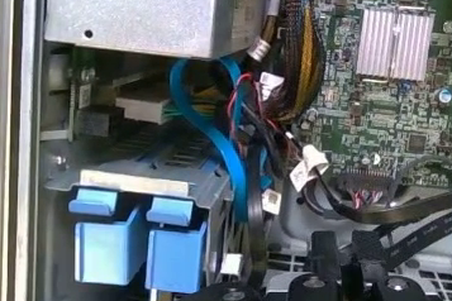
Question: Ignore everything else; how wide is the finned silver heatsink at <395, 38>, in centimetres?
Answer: approx. 4.3cm

